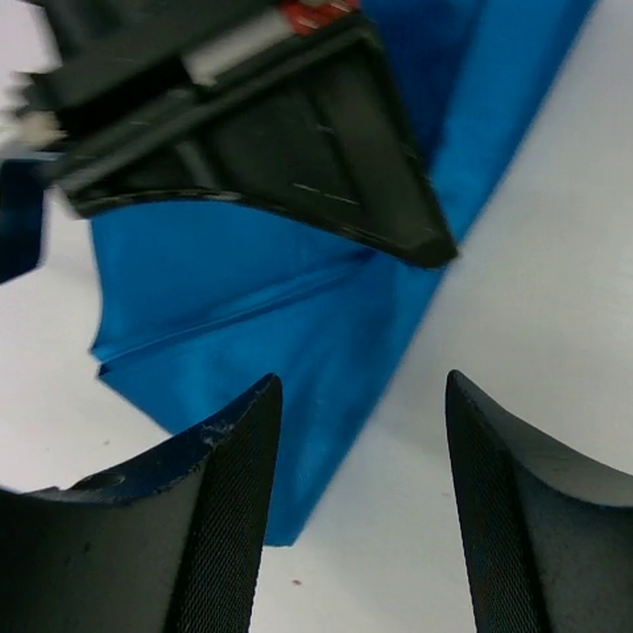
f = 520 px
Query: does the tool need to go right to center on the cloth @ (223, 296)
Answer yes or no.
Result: no
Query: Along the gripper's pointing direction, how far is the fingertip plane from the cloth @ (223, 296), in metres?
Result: 0.091 metres
